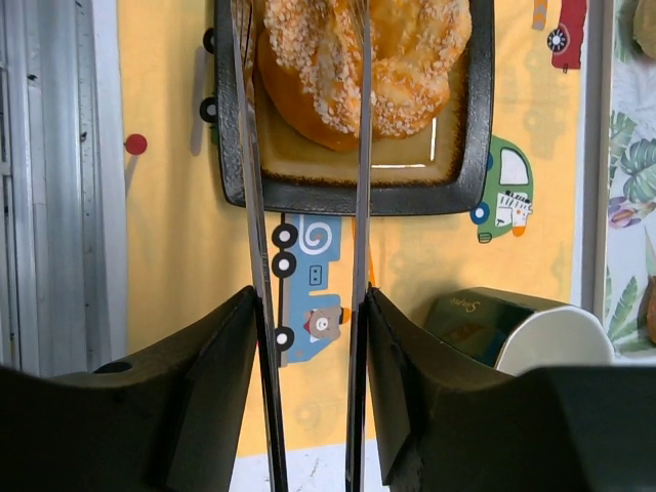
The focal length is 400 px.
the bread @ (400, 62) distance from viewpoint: 21.7 centimetres.
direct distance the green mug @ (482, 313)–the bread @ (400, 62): 16.0 centimetres.
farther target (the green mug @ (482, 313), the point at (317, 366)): The point at (317, 366).
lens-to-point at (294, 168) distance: 27.9 centimetres.
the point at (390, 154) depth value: 30.0 centimetres.
